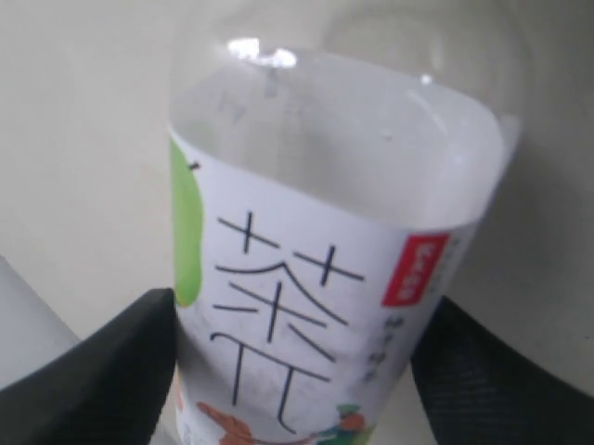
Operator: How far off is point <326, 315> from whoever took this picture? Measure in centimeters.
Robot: 7.9 cm.
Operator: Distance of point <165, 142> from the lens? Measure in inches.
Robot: 6.5 in.
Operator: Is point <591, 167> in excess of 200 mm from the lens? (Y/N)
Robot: N.
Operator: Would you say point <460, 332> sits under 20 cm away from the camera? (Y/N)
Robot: Y.
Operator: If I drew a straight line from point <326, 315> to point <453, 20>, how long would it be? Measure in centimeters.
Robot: 7.5 cm.
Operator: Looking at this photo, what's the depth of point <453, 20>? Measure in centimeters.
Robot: 10.7 cm.
